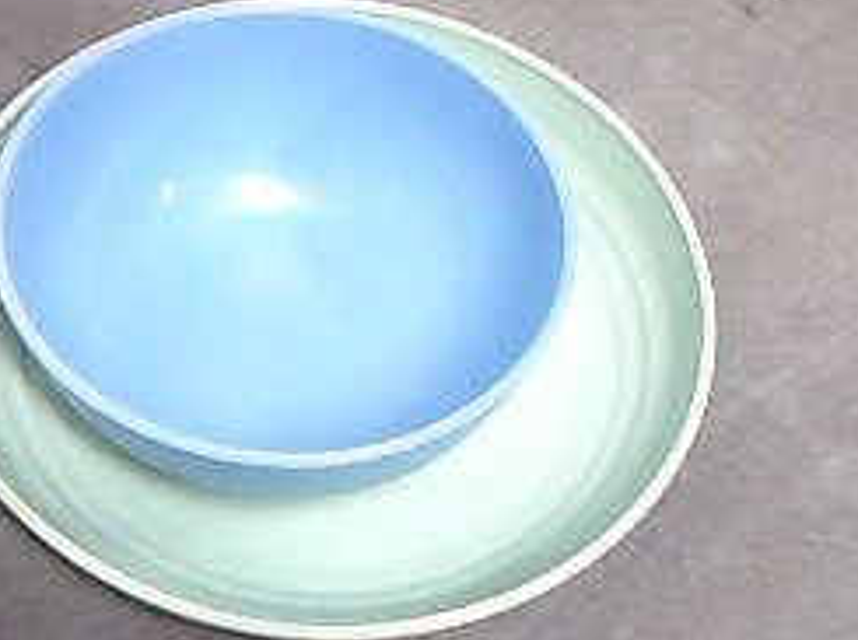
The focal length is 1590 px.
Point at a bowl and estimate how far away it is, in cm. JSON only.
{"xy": [274, 232], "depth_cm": 43.5}
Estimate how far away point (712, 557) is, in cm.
41.3
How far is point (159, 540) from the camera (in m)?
0.386
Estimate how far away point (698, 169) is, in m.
0.481
